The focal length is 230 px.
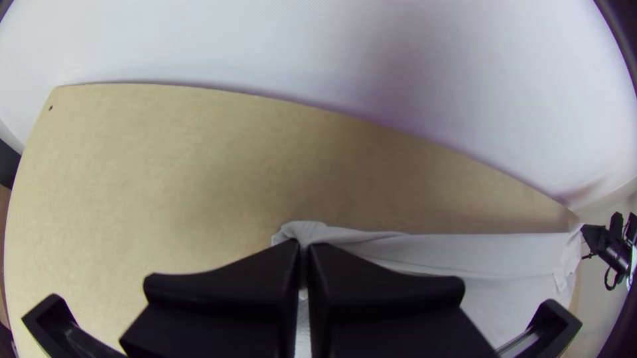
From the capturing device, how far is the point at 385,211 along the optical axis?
138 mm

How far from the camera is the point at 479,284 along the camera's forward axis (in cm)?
13.4

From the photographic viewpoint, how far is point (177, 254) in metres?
0.106

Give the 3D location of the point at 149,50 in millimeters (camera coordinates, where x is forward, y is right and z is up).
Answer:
(117, -111, 95)

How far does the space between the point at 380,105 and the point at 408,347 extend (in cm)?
16.9

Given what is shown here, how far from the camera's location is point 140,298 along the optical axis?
9.2cm

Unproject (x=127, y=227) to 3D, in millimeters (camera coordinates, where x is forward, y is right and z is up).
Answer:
(102, -103, -27)

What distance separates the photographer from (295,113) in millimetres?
148

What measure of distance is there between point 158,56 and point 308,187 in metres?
0.145

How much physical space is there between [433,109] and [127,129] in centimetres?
23.2

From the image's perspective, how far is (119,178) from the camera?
4.30 inches

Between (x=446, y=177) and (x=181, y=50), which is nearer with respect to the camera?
(x=181, y=50)

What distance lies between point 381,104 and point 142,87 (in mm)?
187

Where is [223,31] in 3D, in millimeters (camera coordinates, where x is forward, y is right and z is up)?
(112, -49, 92)

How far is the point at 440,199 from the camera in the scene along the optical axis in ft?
0.498

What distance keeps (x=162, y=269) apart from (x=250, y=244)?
0.053 metres

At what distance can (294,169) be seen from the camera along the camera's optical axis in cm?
13.5

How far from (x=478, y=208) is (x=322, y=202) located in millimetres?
148

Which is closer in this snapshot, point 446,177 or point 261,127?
point 261,127

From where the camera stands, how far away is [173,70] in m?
0.139

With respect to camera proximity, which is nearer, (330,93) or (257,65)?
(257,65)
